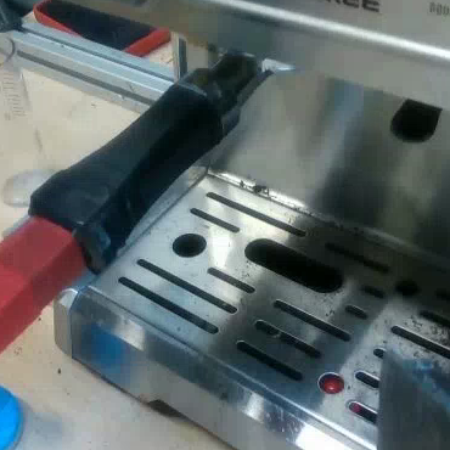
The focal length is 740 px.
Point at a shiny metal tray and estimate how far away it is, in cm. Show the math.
Location: (249, 314)
Endpoints: (230, 443), (355, 232)
Size in the image = √((355 − 230)² + (443 − 232)²) = 245 px
True size ≈ 13.2 cm
Distance = focal length × true size / size in the image = 740 × 13.2 / 245 = 39.9 cm
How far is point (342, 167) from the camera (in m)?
0.385
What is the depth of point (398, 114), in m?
0.345
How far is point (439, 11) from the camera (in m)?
0.170
